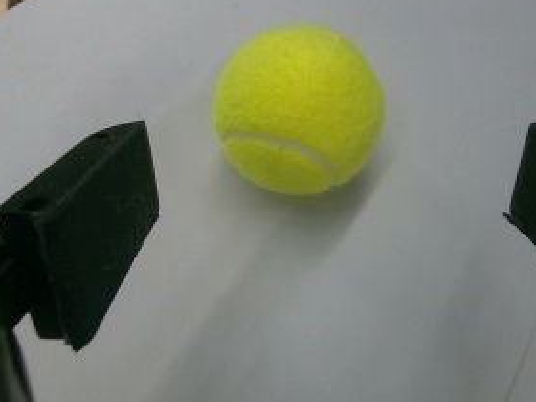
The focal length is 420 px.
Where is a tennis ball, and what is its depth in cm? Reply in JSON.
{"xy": [297, 106], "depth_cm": 13.6}
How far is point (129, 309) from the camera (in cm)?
15.7
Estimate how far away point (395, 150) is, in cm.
20.4
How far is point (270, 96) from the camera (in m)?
0.137
